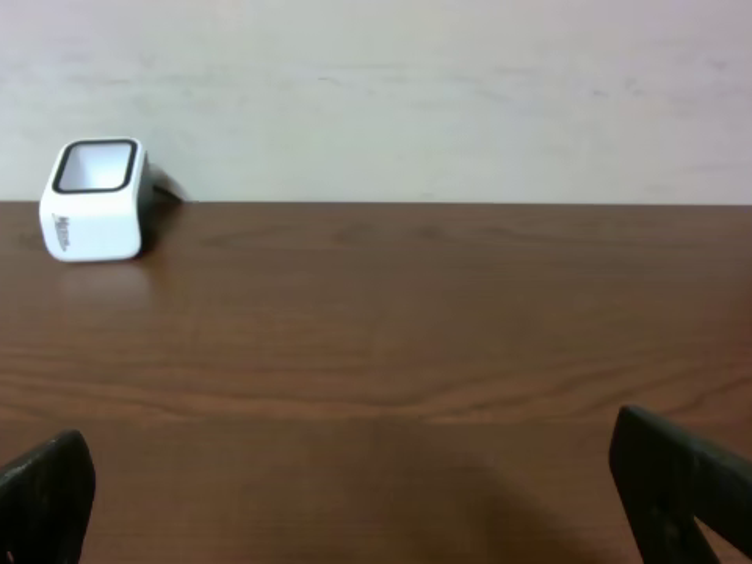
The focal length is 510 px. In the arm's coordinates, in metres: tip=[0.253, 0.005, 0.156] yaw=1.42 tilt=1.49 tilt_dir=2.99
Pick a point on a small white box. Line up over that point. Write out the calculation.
Small white box: pixel (97, 193)
Where the gripper would land: below the image
Error right in the image: about -0.220 m
Error up in the image: about 0.370 m
Image right, in the arm's axes = (cos(yaw), sin(yaw)) = (cos(1.42), sin(1.42)) = (0.150, 0.989)
Image up, in the arm's axes = (-sin(yaw), cos(yaw)) = (-0.989, 0.150)
Move = error right * image right + error up * image up = -0.220 * (0.150, 0.989) + 0.370 * (-0.989, 0.150) = (-0.399, -0.162) m
New position = tip + move = (0.253, 0.005) + (-0.399, -0.162) = (-0.146, -0.157) m
Distance to move = sqrt((-0.399)^2 + (-0.162)^2) = 0.431 m
Already lined up (within 0.02 m)? 0.431 >= 0.02, so no
